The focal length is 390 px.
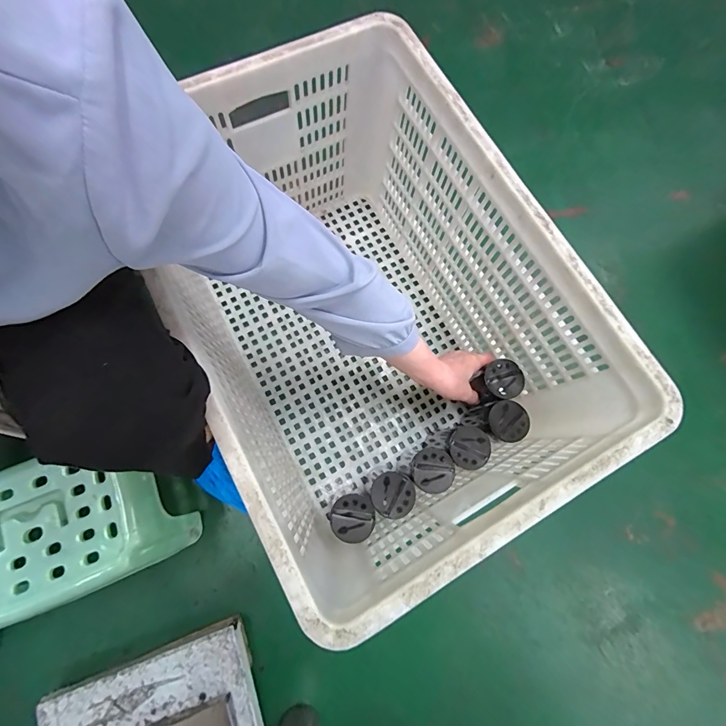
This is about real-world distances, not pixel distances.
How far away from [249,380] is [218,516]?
24.0cm

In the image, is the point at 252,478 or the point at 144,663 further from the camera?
the point at 144,663

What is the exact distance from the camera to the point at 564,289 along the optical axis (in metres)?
0.450

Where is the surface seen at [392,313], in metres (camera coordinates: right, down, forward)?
(0.034, -0.059, 0.455)

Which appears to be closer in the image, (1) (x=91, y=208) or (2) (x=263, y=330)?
(1) (x=91, y=208)

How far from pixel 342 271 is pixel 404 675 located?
0.626 m

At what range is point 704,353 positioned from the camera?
0.757 meters

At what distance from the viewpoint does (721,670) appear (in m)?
0.636

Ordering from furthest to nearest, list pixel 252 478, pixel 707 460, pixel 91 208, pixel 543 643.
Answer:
pixel 707 460 > pixel 543 643 > pixel 252 478 > pixel 91 208

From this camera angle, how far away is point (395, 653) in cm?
63.7

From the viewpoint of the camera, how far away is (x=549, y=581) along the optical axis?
0.675 m

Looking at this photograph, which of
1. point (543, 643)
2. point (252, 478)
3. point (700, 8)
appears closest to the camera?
point (252, 478)

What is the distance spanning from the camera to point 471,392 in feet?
1.991

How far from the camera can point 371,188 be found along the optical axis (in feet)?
2.582

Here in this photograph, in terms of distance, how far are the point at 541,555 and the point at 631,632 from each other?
16.7cm

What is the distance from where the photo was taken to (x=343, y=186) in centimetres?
76.4

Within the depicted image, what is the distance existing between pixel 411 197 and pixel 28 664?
0.959 m

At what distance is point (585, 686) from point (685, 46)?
1403 millimetres

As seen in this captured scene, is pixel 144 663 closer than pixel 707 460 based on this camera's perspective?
Yes

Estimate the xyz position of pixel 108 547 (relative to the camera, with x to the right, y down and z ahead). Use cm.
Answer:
(-32.7, 23.5, 50.3)

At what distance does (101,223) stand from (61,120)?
5.3cm

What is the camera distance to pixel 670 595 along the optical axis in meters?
0.664

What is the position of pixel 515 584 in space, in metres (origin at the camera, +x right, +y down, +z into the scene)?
(0.254, 0.368, 0.673)
